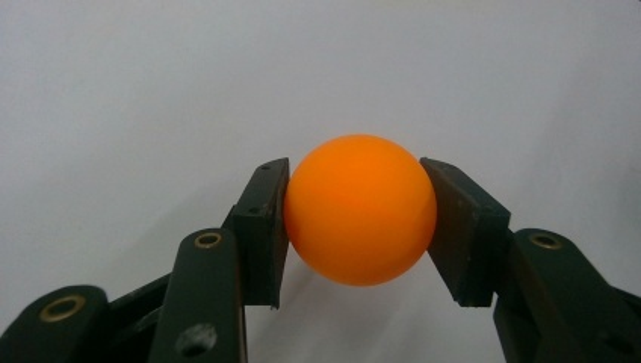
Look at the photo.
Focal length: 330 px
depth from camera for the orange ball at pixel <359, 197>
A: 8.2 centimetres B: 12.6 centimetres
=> A
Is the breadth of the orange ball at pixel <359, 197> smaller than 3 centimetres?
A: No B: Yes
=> A
